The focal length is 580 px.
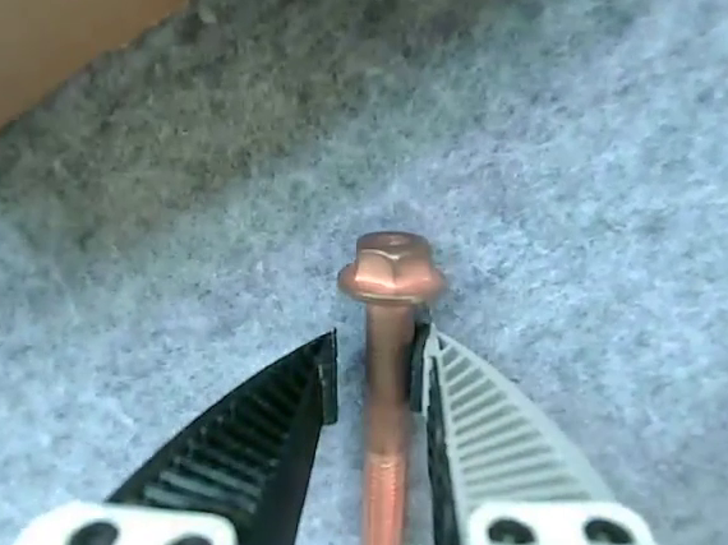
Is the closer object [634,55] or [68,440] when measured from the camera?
[634,55]

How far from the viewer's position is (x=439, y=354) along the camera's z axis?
0.111 m

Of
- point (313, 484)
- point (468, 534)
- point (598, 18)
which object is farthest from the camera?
point (313, 484)

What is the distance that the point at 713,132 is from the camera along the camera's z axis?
105 millimetres

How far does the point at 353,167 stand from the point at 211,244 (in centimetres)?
3.4

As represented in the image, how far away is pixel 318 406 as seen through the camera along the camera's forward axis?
0.112 m

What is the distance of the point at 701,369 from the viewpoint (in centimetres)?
11.7

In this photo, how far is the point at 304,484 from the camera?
0.342 feet

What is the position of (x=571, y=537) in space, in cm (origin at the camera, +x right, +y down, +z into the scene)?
(2.6, 3.3, 7.2)

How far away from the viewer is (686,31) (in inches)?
3.97

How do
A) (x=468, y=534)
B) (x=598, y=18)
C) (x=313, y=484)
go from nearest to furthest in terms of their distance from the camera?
(x=468, y=534)
(x=598, y=18)
(x=313, y=484)

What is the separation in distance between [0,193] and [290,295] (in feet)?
0.210

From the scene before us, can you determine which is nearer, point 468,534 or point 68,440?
point 468,534

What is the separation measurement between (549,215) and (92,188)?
0.302 feet

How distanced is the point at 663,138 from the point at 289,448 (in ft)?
0.285

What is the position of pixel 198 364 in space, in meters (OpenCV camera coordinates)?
(-0.036, 0.020, 0.127)

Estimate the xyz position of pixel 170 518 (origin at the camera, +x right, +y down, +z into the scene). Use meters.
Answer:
(-0.025, 0.031, 0.074)

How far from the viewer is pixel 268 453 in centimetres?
9.1

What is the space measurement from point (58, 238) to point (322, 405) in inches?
2.59

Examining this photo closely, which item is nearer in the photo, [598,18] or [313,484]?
[598,18]

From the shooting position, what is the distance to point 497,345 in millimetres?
119

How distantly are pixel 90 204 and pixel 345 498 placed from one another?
0.278ft

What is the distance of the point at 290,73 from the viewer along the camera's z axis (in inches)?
4.28
